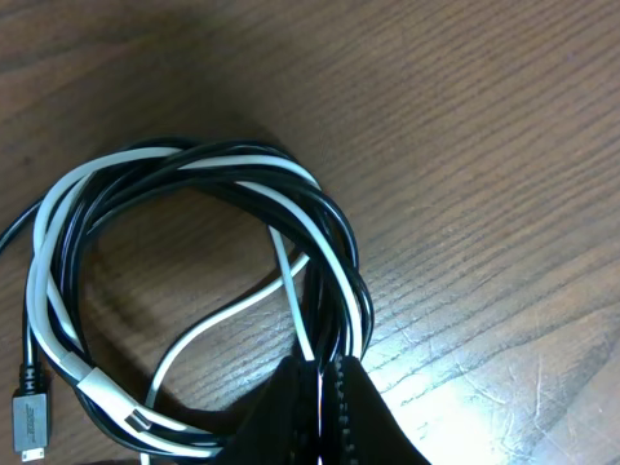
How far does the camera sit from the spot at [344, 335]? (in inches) 6 in
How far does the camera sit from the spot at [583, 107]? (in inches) 6 in
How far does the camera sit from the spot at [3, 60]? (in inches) 6 in
